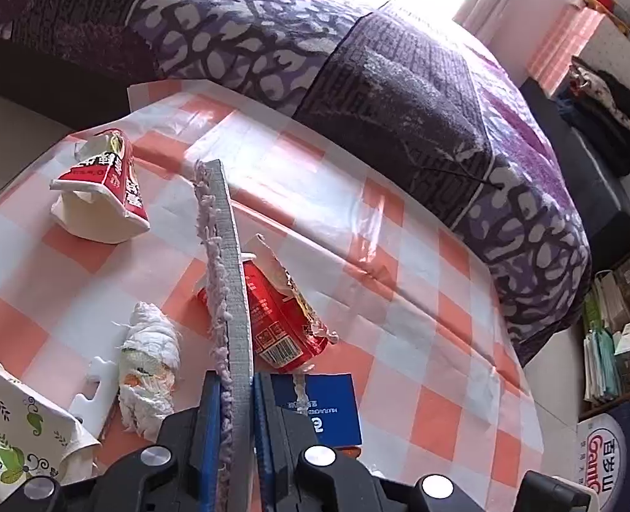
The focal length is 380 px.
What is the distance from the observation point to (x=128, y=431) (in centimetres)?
19.3

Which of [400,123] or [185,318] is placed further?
[400,123]

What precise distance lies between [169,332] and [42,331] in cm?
9.1

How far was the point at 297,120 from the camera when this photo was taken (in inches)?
19.11

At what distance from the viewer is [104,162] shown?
0.760ft

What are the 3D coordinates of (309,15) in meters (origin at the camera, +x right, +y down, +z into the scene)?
(0.010, -0.362, 0.490)

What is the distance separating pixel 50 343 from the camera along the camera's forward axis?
199mm

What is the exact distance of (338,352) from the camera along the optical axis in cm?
29.9

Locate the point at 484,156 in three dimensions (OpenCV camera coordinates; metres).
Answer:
(0.242, -0.140, 0.483)

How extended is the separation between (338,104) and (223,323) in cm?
41.6

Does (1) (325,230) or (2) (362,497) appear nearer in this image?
(2) (362,497)

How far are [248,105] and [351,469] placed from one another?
0.45 metres

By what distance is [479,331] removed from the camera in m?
0.40

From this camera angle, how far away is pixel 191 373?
0.776 ft

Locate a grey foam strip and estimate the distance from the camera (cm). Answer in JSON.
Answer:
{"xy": [225, 278], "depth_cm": 12.3}

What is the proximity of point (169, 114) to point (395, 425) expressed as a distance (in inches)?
14.91

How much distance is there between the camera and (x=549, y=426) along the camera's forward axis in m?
0.79

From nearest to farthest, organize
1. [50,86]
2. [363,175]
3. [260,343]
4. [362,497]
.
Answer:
1. [362,497]
2. [260,343]
3. [363,175]
4. [50,86]
